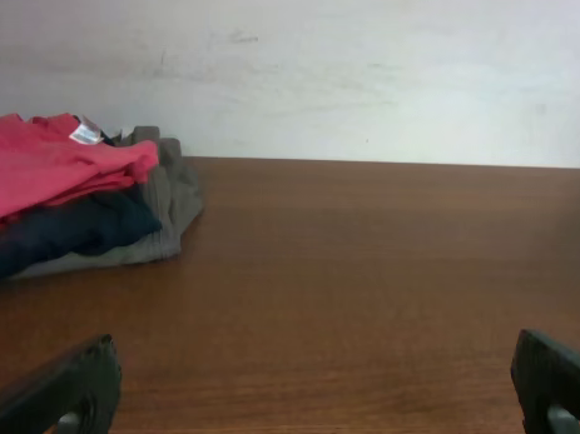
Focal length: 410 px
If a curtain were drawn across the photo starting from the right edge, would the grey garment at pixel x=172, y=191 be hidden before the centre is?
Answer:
no
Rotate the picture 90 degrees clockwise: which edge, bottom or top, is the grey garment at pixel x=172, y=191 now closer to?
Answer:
top
